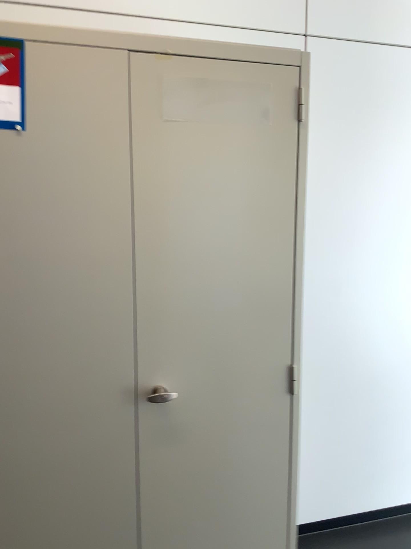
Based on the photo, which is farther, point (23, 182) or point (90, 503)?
point (90, 503)

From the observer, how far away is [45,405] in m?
1.20

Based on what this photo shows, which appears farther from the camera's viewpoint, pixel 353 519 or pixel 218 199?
pixel 353 519

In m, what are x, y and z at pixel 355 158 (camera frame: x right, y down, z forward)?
(0.62, -0.48, 1.91)

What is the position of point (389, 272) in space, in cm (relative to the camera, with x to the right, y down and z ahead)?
(81, 0, 203)

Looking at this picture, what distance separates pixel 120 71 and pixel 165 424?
96cm

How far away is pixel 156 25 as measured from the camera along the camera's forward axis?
1.63 m

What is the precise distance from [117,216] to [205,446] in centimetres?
71

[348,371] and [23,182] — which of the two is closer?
[23,182]

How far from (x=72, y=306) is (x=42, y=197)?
29 centimetres

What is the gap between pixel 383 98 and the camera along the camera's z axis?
6.28ft

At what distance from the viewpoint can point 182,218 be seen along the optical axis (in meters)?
1.24

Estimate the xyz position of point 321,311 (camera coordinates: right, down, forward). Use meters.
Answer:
(0.49, 0.16, 1.97)

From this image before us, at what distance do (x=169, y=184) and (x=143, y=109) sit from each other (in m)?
0.20

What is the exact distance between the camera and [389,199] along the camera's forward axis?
1.98m

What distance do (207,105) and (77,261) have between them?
54 centimetres

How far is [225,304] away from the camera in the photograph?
1300 mm

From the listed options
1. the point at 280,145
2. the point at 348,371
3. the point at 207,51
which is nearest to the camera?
the point at 207,51

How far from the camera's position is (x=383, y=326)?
206 centimetres

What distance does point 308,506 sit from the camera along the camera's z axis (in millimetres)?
2076

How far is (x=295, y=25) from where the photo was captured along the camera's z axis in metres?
1.77

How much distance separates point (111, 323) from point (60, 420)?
11.4 inches

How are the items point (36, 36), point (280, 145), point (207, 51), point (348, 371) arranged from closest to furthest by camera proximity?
point (36, 36), point (207, 51), point (280, 145), point (348, 371)
